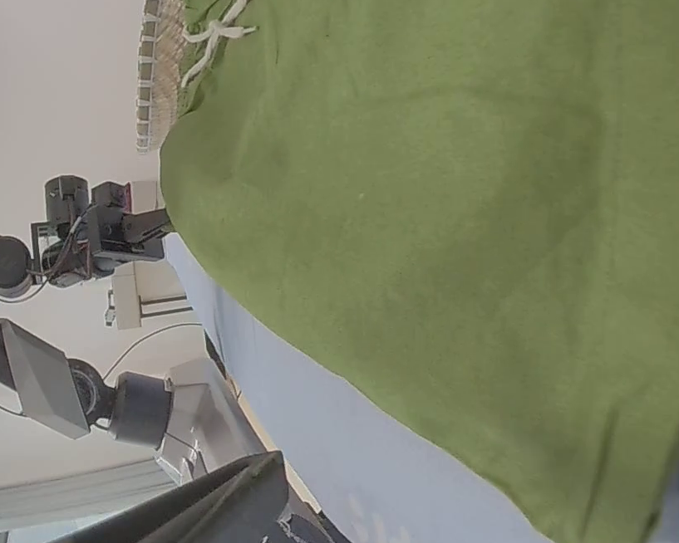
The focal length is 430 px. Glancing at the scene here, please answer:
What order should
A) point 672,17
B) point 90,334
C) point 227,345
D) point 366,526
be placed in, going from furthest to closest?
point 90,334, point 227,345, point 366,526, point 672,17

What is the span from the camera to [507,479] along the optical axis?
0.095 metres

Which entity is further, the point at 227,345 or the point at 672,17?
the point at 227,345

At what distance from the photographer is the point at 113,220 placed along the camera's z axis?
525mm

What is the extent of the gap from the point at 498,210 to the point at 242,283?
0.159m

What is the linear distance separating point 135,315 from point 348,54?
347.2cm

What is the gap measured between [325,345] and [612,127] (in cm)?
12.3

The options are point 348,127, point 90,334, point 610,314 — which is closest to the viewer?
point 610,314

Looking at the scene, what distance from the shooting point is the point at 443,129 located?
10.9 cm

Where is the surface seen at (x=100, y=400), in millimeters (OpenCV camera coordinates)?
(-277, 143, 476)

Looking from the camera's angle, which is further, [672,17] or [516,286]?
[516,286]

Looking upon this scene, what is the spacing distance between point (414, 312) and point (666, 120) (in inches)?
3.24

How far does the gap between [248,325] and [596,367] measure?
308mm

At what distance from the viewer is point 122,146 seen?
3.172 metres

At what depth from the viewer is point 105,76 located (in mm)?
2948

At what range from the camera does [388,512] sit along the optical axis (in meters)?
0.177

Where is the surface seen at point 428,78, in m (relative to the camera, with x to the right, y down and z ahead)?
(0.023, -0.055, 0.114)

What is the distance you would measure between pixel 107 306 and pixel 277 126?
3596 millimetres

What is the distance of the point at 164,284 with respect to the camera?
3457mm

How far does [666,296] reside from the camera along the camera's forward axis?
0.059 metres

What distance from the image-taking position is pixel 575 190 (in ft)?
0.248

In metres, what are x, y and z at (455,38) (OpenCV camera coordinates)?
(0.028, -0.063, 0.103)

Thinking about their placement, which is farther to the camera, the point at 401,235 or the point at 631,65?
the point at 401,235
